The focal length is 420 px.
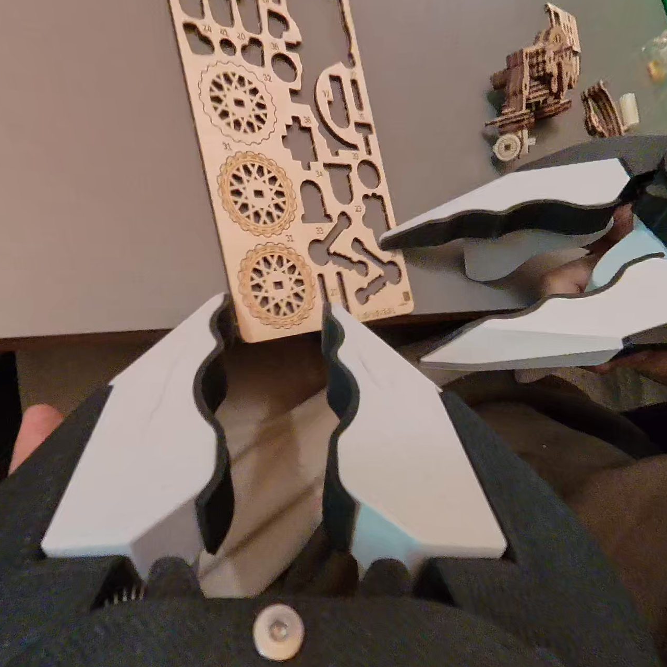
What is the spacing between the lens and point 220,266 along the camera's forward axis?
0.499 feet

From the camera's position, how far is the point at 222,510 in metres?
0.07

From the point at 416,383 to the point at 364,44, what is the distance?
0.630ft

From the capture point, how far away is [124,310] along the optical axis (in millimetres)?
129

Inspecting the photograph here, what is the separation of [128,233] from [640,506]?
0.883ft

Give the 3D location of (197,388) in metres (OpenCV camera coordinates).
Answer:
(-0.031, 0.013, 0.091)

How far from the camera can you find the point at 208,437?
3.10 inches

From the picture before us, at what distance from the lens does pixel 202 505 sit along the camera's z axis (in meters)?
0.07

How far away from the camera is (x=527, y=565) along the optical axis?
0.06 m

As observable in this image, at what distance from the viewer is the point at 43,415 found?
115 mm

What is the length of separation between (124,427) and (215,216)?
9.7 cm

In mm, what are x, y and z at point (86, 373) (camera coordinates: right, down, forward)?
(-112, 18, 176)

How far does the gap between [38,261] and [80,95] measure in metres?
0.06

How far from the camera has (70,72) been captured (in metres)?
0.13

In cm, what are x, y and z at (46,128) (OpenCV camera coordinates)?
(-9.0, -6.4, 12.3)

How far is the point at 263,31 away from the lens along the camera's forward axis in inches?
6.98
